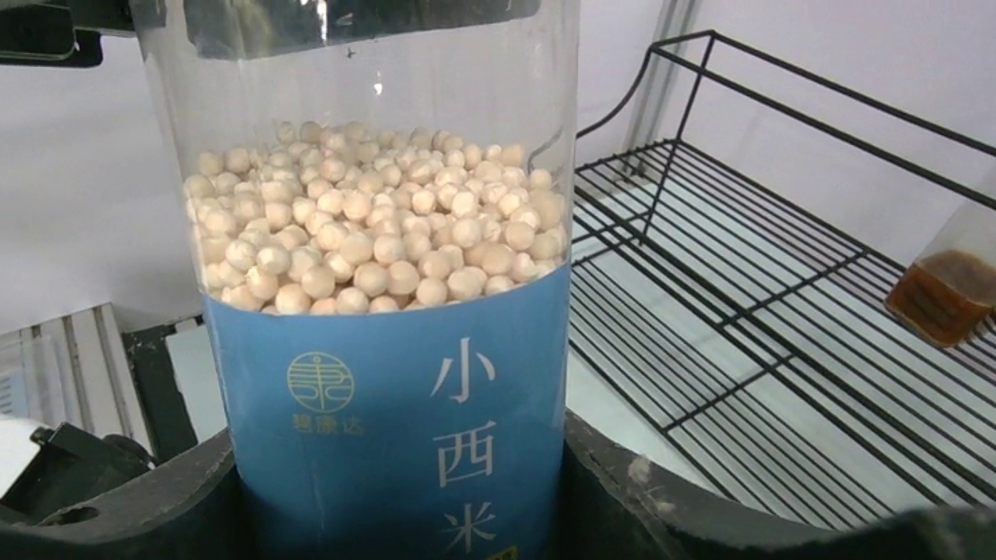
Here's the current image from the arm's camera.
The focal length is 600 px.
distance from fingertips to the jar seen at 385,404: 7.3 centimetres.
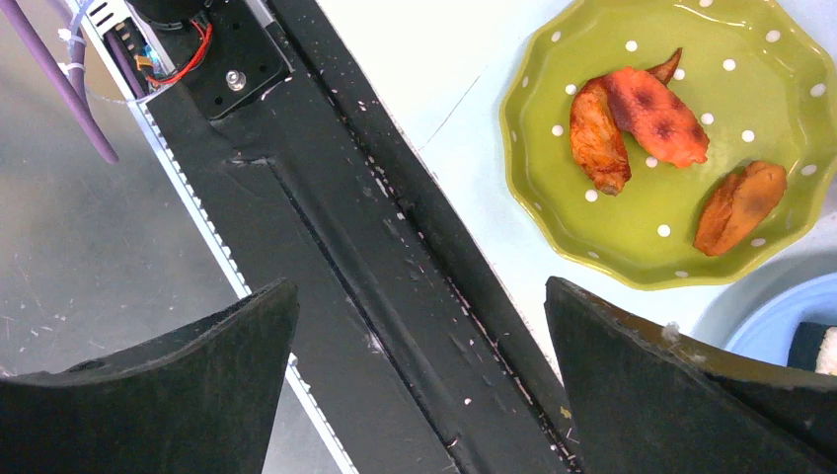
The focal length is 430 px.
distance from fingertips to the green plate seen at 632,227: 17.7 centimetres.
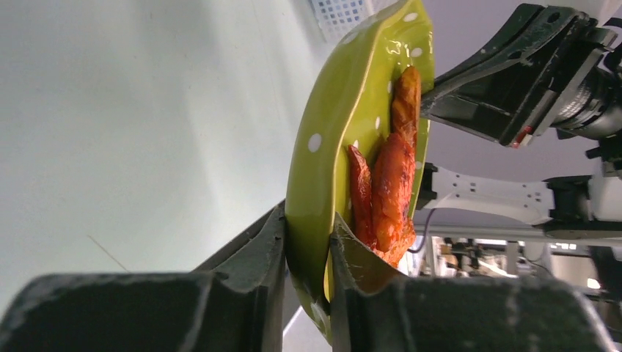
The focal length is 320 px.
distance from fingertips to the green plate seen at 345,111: 5.5 centimetres.
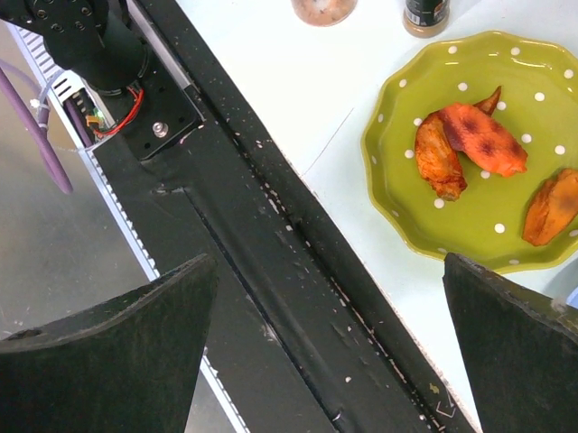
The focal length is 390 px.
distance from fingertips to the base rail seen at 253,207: 20.2 centimetres.
